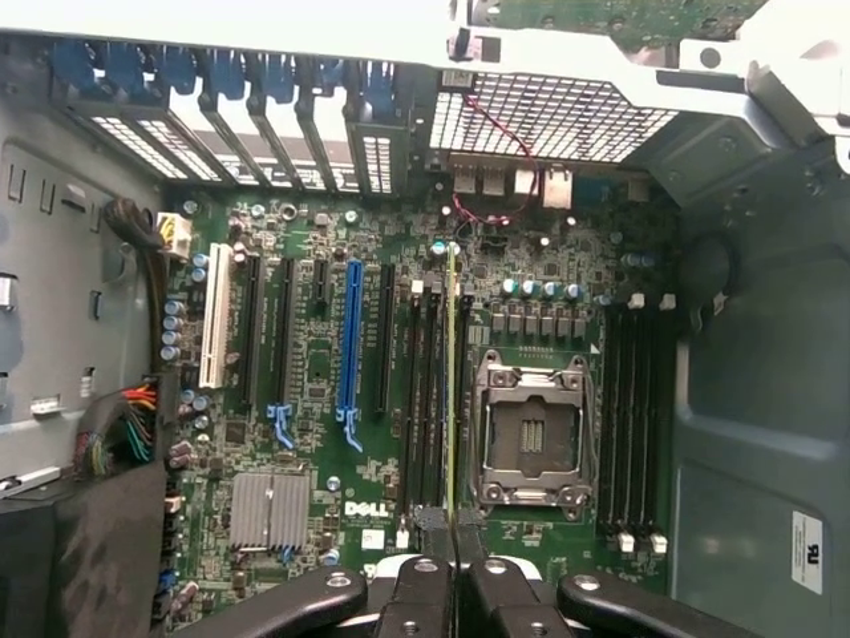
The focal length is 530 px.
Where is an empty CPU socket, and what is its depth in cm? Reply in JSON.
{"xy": [533, 433], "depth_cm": 32.7}
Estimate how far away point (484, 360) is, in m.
0.329
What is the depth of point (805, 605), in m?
0.223
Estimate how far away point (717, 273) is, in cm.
29.8
